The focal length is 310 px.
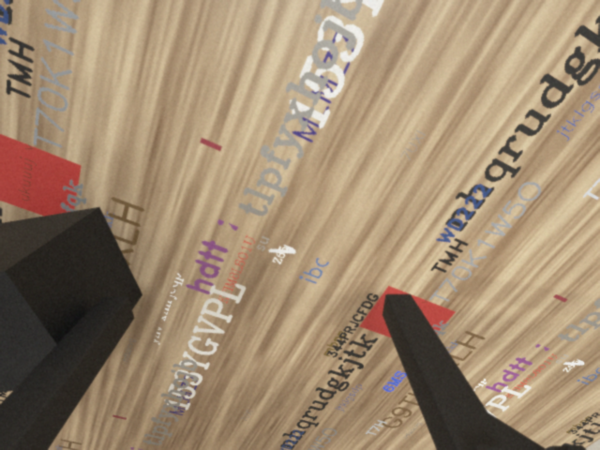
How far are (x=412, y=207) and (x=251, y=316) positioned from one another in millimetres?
79

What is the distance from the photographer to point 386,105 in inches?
3.74

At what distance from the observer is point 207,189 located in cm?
10.6

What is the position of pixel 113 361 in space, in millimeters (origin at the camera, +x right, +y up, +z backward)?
(-86, -63, -141)

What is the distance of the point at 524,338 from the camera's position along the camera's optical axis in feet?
0.46

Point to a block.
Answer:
(53,283)

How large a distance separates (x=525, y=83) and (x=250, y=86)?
84 mm

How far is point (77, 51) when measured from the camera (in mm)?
87

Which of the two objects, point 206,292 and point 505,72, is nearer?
point 505,72

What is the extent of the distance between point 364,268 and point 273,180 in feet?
0.17

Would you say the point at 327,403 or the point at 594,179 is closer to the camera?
the point at 594,179

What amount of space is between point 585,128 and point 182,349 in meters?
0.17

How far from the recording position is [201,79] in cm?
9.1

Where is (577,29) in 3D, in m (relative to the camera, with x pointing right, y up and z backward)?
(0.079, 0.056, -0.087)

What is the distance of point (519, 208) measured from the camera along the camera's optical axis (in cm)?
11.2

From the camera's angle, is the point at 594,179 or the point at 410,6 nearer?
the point at 410,6

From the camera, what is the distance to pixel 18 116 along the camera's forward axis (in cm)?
9.4

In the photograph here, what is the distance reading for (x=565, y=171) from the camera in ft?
0.35
